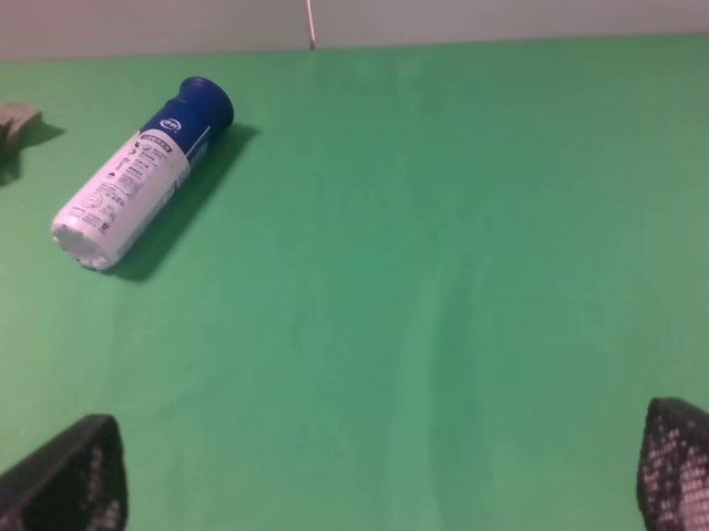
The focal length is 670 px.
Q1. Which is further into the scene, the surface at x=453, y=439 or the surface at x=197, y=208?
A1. The surface at x=197, y=208

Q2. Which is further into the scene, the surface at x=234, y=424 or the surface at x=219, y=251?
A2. The surface at x=219, y=251

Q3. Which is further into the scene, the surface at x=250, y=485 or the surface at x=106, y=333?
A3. The surface at x=106, y=333

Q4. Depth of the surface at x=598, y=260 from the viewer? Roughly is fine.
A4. 45 centimeters

